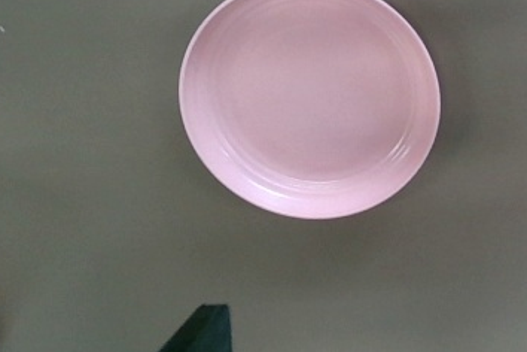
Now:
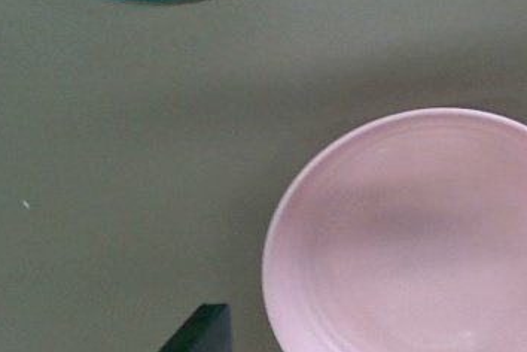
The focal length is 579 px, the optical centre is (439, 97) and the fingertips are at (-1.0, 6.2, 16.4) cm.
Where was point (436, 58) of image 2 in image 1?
out of view
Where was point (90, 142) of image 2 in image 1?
out of view
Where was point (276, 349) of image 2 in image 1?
[190, 149]
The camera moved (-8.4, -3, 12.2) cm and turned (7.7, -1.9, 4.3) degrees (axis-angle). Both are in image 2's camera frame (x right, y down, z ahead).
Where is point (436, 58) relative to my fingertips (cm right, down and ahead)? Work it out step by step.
In image 1: out of view, so can't triangulate
Depth ≈ 32.2 cm
Right of the camera = (x - centre x) × depth / focal length = (436 - 439) × 32.2 / 579 = -0.2 cm
Down from the camera = (y - centre y) × depth / focal length = (58 - 97) × 32.2 / 579 = -2.2 cm
From the fingertips = (right, down, depth) - fingertips = (-0.2, -2.2, 32.2) - (-1.0, 6.2, 16.4) = (0.8, -8.4, 15.8) cm
Would closing now pinch that exact spot? no
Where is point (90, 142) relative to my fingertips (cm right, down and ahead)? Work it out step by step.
In image 1: out of view, so can't triangulate
Depth ≈ 32.2 cm
Right of the camera ≈ -19.6 cm
Down from the camera ≈ 2.5 cm
From the fingertips = (right, down, depth) - fingertips = (-19.6, 2.5, 32.2) - (-1.0, 6.2, 16.4) = (-18.6, -3.7, 15.8) cm
Would closing now pinch that exact spot? no
